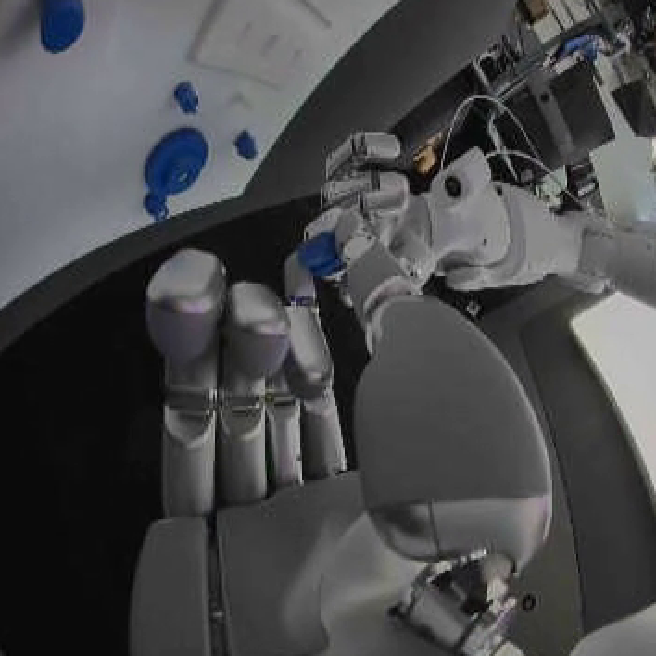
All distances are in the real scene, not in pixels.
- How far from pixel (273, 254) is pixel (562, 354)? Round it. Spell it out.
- Eighty-five inches.
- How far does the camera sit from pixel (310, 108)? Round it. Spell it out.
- Eleven inches.
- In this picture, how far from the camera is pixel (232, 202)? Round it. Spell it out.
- Fourteen inches.
